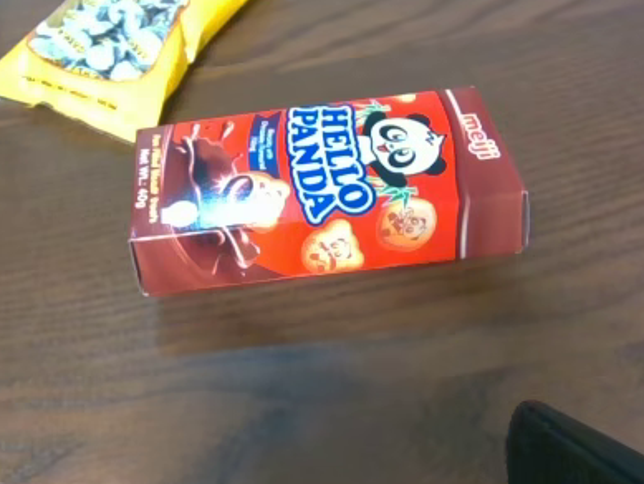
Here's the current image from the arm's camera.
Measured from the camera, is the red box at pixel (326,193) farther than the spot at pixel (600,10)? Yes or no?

No.

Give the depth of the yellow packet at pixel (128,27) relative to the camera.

Approximately 0.279 meters.

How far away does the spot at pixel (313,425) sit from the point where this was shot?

Approximately 0.190 meters.

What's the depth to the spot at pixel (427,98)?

Approximately 0.223 meters.

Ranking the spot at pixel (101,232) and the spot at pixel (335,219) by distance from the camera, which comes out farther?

The spot at pixel (101,232).

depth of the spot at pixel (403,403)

Approximately 0.195 meters.

